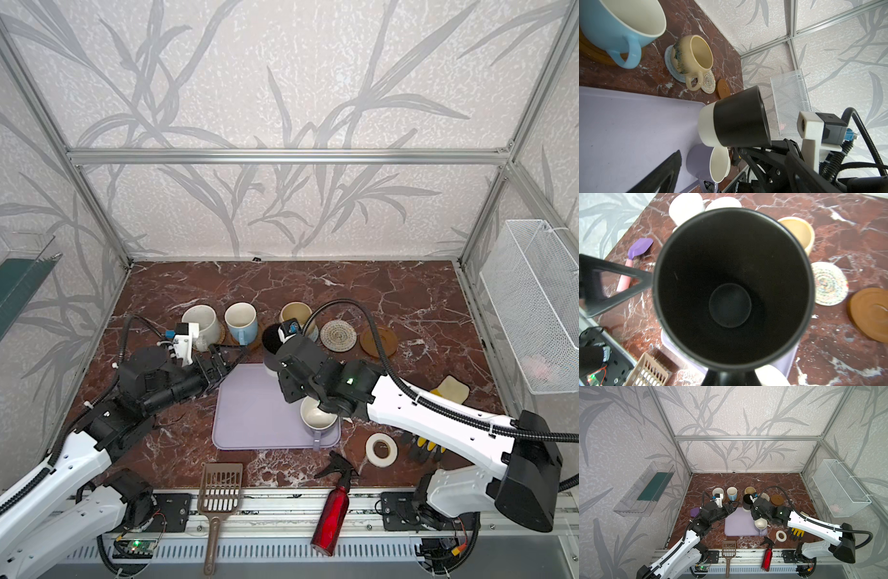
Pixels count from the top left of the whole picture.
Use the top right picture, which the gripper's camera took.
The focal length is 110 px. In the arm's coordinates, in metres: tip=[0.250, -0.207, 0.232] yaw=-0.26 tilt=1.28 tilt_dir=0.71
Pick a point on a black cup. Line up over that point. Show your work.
Black cup: at (739, 116)
Where the gripper would land: (619, 156)
Offset right in the image: about 0.032 m
Offset up in the image: about 0.043 m
Image right, in the arm's axes = (cos(yaw), sin(yaw)) = (cos(-0.26), sin(-0.26)) = (0.966, -0.257)
Image up, in the arm's axes = (-sin(yaw), cos(yaw)) = (0.257, 0.966)
Move = offset right * image right + offset up * image up = 0.032 * (0.966, -0.257) + 0.043 * (0.257, 0.966) = (0.042, 0.033) m
Target = tip + move = (0.250, -0.207) + (0.042, 0.033) = (0.292, -0.174) m
Distance to move = sqrt(0.042^2 + 0.033^2) = 0.053 m
Lined up before the move (within 0.02 m)? 0.053 >= 0.02, so no
